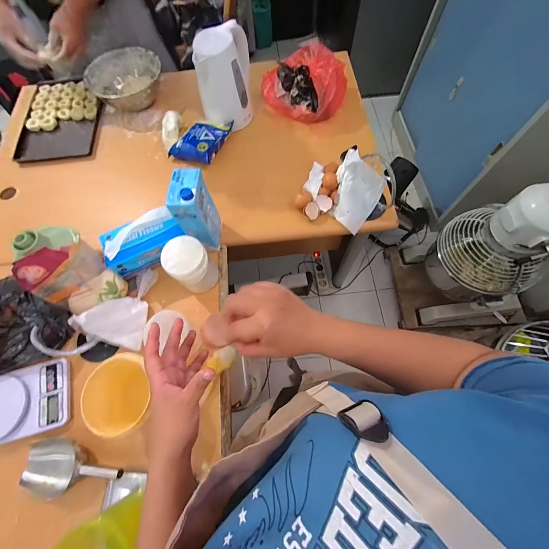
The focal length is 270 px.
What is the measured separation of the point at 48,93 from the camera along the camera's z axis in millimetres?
934

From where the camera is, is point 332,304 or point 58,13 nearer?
point 58,13

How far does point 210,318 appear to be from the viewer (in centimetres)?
33.3

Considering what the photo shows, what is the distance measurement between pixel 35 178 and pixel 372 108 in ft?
6.459

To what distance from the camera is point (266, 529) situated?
0.187 meters

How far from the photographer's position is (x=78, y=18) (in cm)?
77.9

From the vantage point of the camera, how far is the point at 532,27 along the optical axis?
87.9 centimetres

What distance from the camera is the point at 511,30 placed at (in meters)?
0.955

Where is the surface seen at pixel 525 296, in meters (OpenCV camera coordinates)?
(1.173, 0.100, 1.251)

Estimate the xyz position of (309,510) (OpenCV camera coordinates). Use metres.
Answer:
(0.023, 0.156, 0.177)

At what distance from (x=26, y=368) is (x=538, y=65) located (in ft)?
5.579

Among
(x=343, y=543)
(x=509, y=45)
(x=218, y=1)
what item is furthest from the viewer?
(x=218, y=1)

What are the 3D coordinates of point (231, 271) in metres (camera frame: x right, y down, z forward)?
(-0.223, -0.014, 1.393)

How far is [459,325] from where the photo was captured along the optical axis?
115.7 cm

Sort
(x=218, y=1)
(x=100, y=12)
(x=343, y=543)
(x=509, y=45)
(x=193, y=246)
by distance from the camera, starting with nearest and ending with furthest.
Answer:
(x=343, y=543)
(x=193, y=246)
(x=100, y=12)
(x=509, y=45)
(x=218, y=1)

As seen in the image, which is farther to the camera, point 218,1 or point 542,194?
point 218,1

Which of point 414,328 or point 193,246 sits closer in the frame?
point 193,246

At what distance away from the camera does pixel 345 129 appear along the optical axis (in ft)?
2.611

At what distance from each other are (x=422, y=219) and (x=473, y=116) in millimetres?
511

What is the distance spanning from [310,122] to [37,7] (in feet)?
3.013

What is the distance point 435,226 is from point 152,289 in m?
1.468

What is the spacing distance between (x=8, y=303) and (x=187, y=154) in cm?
57.5

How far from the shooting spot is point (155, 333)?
0.348 m
